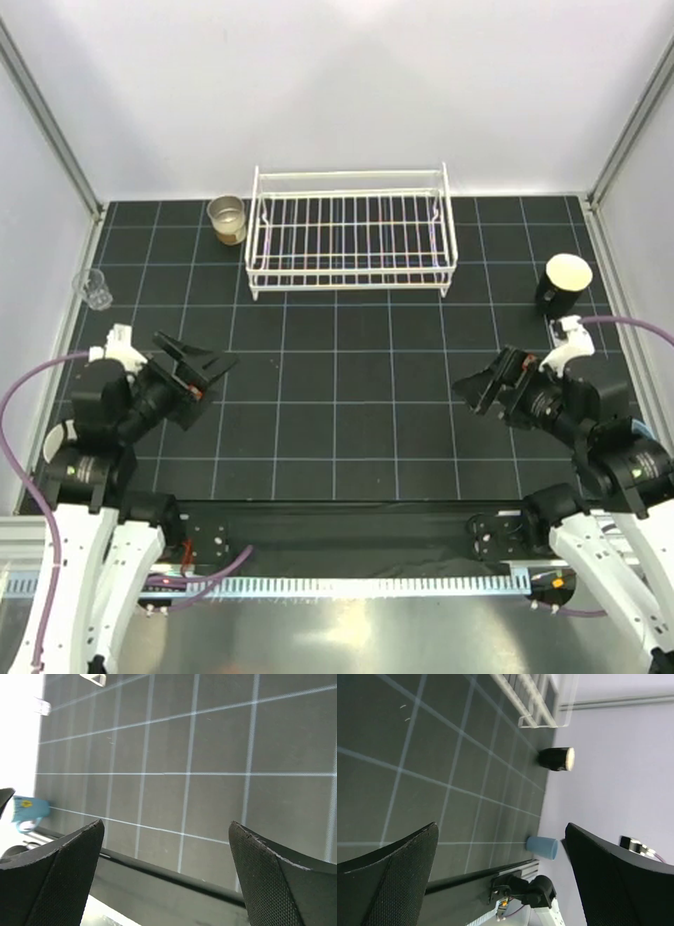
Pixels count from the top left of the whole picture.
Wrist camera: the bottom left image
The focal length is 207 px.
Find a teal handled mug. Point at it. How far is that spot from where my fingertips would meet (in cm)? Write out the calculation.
Where the fingertips would meet: at (165, 824), depth ≈ 14.9 cm
Teal handled mug: at (26, 810), depth ≈ 60.6 cm
Ahead = object depth − fingertip depth = 60.6 − 14.9 = 45.7 cm
Right of the fingertips ≈ -42.1 cm
Down from the fingertips ≈ 1.5 cm
Distance = √(ahead² + right² + down²) = √(45.7² + (-42.1)² + 1.5²) = 62.2 cm
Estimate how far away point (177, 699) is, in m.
0.39
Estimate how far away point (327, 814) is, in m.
0.25
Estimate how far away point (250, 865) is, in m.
0.11
